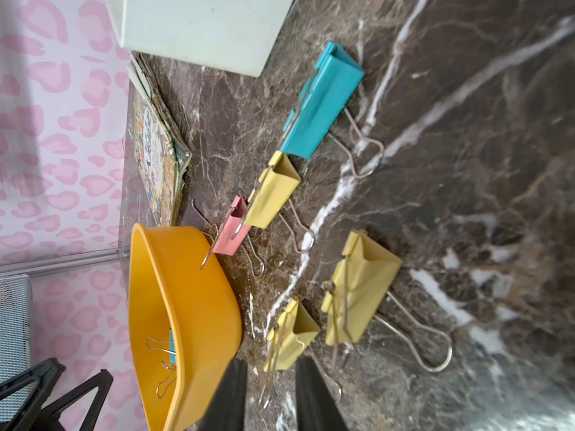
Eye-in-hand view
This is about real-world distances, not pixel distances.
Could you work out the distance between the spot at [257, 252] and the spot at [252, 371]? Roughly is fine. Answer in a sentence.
The direct distance between the spot at [257, 252] and the spot at [252, 371] works out to 4 inches.

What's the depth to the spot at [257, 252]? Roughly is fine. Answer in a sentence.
Relative to the camera, the spot at [257, 252] sits at a depth of 9 inches.

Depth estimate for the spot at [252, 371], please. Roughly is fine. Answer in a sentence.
The distance between the lens and the spot at [252, 371] is 10 inches.

